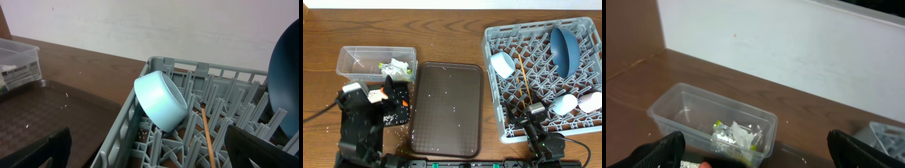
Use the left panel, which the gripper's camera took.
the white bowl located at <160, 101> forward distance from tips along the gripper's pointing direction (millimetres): 134
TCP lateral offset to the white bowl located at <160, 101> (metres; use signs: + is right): +0.02
